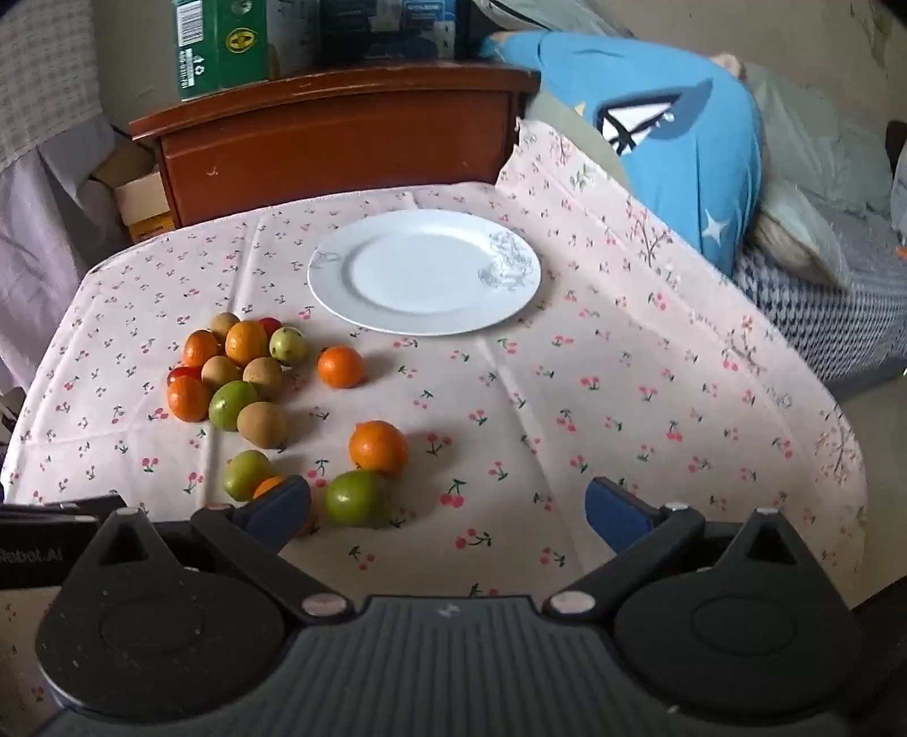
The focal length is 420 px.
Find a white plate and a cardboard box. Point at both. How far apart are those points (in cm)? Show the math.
White plate: at (411, 272), depth ~ 33.6 cm
Cardboard box: at (357, 29), depth ~ 46.8 cm
Gap in the image plane ~ 46.5 cm
Depth gap = 46.8 - 33.6 = 13.2 cm
Distance = sqrt(gap in the image plane**2 + depth gap**2) = sqrt(46.5**2 + 13.2**2) = 48.3 cm
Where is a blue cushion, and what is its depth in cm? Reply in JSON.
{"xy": [681, 123], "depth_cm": 22.6}
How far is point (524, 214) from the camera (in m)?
0.439
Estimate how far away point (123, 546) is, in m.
0.063
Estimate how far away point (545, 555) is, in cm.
16.8
